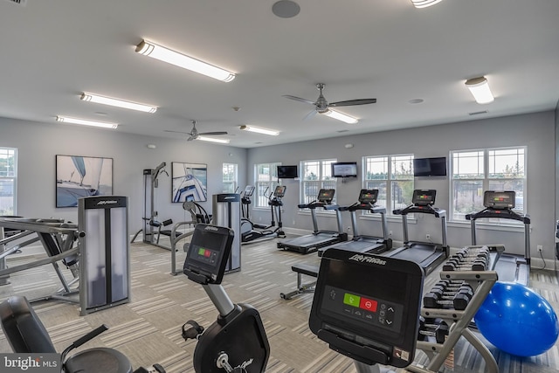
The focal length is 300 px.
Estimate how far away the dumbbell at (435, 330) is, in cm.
243.0
